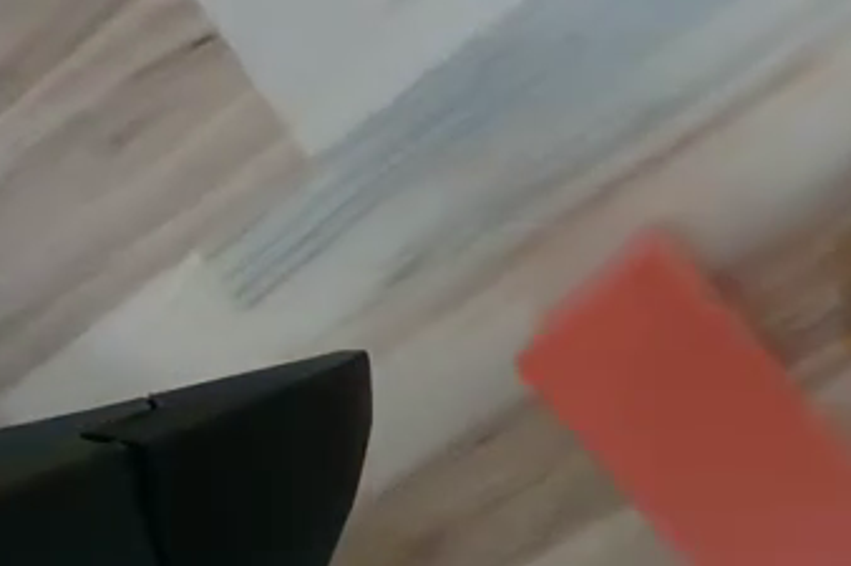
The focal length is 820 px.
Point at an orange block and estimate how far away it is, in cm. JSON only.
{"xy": [653, 376], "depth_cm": 13.3}
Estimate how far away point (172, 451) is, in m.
0.07
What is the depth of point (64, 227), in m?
0.17
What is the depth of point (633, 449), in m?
0.14
